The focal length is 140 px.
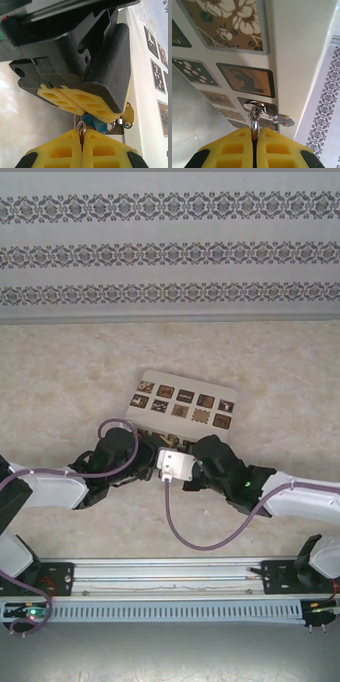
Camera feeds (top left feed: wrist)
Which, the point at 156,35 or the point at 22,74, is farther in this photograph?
the point at 156,35

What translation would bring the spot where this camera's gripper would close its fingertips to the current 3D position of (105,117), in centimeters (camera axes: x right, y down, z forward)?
(1.7, -1.3, 0.1)

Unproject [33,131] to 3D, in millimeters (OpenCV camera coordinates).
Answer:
(-59, 55, 157)

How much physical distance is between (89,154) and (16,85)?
0.13 metres

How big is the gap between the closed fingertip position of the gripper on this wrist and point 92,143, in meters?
0.02

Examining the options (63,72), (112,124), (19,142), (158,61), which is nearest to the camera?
(63,72)

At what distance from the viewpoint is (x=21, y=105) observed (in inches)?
6.18

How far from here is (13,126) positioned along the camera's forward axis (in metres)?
0.15

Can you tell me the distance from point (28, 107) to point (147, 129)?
0.420 ft

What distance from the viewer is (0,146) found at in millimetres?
134

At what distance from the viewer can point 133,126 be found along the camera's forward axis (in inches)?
4.34

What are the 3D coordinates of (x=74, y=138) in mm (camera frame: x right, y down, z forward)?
(-5, 31, 77)

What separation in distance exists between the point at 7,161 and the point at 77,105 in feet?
0.35

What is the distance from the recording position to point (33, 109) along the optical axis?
0.539ft

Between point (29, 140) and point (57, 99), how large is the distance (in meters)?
0.10

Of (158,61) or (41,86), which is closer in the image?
(41,86)

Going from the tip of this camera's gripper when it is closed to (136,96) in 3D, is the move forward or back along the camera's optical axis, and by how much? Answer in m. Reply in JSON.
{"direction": "forward", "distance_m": 0.025}

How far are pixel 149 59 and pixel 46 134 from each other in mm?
154

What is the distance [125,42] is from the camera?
0.254ft

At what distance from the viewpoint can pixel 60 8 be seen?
4.2 cm

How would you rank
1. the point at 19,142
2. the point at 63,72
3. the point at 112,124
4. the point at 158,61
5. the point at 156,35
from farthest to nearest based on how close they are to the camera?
the point at 156,35 > the point at 158,61 > the point at 19,142 > the point at 112,124 > the point at 63,72

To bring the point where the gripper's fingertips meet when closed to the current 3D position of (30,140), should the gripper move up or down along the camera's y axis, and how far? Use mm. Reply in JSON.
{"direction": "down", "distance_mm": 28}

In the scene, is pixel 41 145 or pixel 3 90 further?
pixel 3 90

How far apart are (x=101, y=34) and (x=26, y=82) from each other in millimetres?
47

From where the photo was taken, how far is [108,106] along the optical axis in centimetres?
6.9

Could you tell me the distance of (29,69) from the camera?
6.3 centimetres

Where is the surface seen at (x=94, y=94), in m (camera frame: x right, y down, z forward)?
(0.005, 0.005, 0.060)
